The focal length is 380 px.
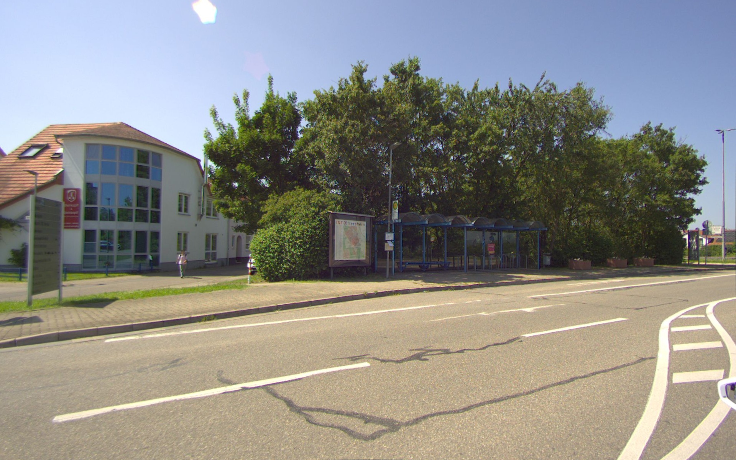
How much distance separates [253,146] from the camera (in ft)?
57.0

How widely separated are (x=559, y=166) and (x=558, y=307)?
62.5 feet

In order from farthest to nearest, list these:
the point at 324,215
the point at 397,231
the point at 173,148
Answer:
the point at 173,148, the point at 397,231, the point at 324,215

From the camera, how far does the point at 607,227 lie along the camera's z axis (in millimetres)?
29227

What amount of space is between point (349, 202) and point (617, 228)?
2618 cm

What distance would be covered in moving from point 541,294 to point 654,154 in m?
26.6

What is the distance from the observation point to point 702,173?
99.6 feet

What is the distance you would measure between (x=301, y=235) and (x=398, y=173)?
544 cm

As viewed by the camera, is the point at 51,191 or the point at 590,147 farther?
the point at 51,191

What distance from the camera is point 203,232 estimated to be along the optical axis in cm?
3122

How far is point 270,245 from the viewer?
1552cm

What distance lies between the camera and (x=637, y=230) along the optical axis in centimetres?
3080

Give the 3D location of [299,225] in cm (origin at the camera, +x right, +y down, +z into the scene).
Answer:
(-270, -27, 1436)

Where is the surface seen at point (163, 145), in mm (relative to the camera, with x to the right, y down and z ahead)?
(-14111, -5721, 25722)

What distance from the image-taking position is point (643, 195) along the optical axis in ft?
88.1

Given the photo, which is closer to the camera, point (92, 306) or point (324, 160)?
point (92, 306)

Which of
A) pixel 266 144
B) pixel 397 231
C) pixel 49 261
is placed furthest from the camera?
pixel 397 231

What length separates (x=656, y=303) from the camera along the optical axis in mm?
8889

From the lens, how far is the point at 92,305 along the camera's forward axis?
7.97 metres

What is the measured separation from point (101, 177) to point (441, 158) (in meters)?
21.0

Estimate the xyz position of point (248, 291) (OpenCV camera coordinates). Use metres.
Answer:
(-3.33, 1.55, 10.28)

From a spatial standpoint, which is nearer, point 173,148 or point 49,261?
point 49,261

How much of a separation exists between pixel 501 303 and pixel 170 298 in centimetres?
796
